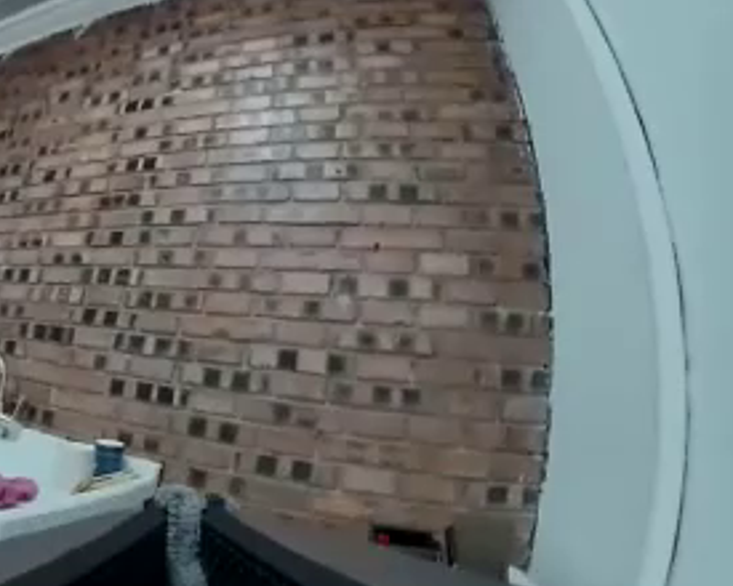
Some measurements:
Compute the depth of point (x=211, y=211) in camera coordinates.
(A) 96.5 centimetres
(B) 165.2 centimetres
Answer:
A
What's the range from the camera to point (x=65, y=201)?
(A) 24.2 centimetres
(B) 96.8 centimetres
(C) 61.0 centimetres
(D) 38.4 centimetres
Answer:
B
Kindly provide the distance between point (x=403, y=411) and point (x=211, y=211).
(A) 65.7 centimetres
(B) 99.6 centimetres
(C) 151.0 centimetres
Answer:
A
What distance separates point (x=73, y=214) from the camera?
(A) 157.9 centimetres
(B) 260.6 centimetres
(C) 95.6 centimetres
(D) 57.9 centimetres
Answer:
C
